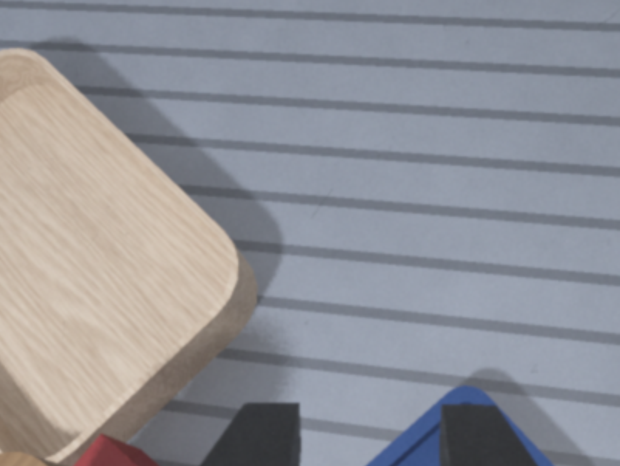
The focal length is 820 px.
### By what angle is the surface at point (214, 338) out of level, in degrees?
90 deg

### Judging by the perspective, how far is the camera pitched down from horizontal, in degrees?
63 deg

